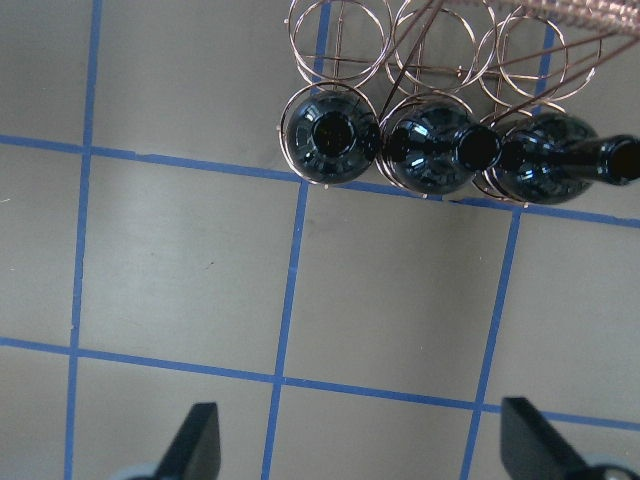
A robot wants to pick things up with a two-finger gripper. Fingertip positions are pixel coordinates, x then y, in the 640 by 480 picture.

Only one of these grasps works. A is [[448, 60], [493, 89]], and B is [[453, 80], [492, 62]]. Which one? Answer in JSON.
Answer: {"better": "A", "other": "slips"}

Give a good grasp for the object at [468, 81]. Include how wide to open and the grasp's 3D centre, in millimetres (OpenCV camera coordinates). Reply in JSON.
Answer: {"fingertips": [[457, 65], [485, 83]], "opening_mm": 35, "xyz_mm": [152, -170, 484]}

